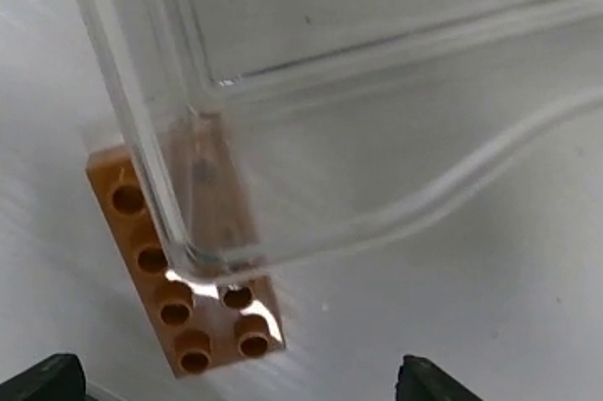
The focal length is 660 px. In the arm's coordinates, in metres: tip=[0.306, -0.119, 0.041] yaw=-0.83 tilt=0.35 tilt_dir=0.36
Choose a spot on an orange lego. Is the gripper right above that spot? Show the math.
Orange lego: pixel (209, 326)
Where the gripper would land: (214, 318)
Offset right in the image ≈ -0.001 m
Offset up in the image ≈ -0.003 m
Image right, in the arm's axes = (cos(yaw), sin(yaw)) = (cos(-0.83), sin(-0.83)) = (0.675, -0.738)
Image up, in the arm's axes = (-sin(yaw), cos(yaw)) = (0.738, 0.675)
Move = offset right × image right + offset up × image up = -0.001 × (0.675, -0.738) + (-0.003) × (0.738, 0.675) = (-0.003, -0.001) m
Goal = tip + move = (0.306, -0.119) + (-0.003, -0.001) = (0.303, -0.120) m
Distance to move = √((-0.003)² + (-0.001)²) = 0.003 m
Lined up (within 0.02 m)? 0.003 < 0.02, so yes
